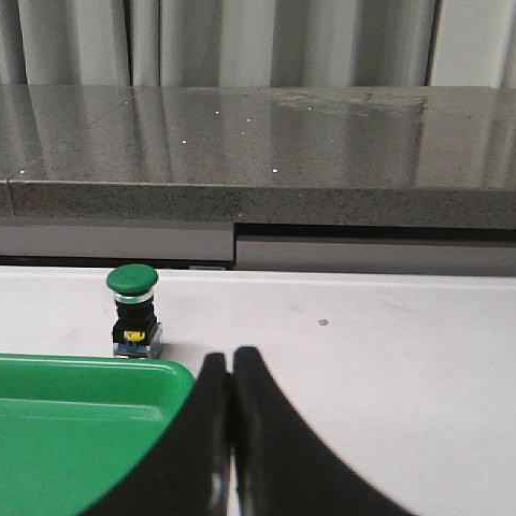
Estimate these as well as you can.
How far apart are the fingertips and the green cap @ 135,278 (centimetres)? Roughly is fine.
28 centimetres.

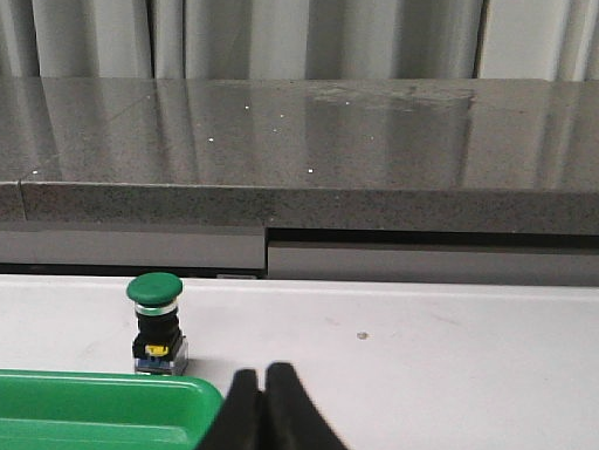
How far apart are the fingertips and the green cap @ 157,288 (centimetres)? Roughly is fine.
28 centimetres.

